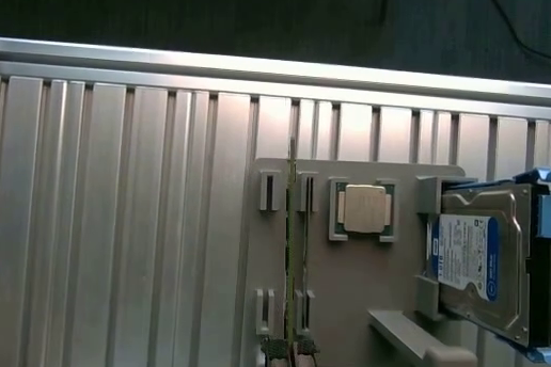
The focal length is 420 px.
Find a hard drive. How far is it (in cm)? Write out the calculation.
Pixel: (496, 255)
Opposite edges: (493, 331), (500, 182)
Apparent size = √((500 − 493)² + (331 − 182)²) = 149 px
True size ≈ 10.3 cm
Distance from the camera = focal length × true size / apparent size = 420 × 10.3 / 149 = 29.0 cm
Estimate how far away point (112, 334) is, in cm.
39.3
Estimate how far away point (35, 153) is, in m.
0.396
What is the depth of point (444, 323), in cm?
40.2
